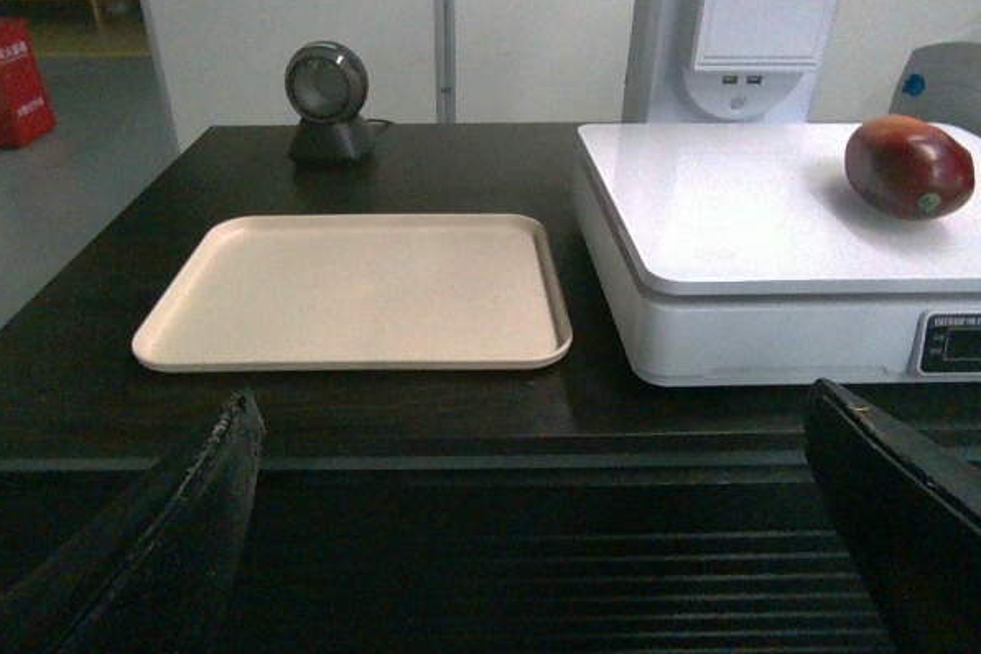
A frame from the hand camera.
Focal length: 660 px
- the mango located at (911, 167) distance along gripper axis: 299 millimetres.
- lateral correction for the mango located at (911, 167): Right.
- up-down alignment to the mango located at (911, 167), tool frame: 80 millimetres down.
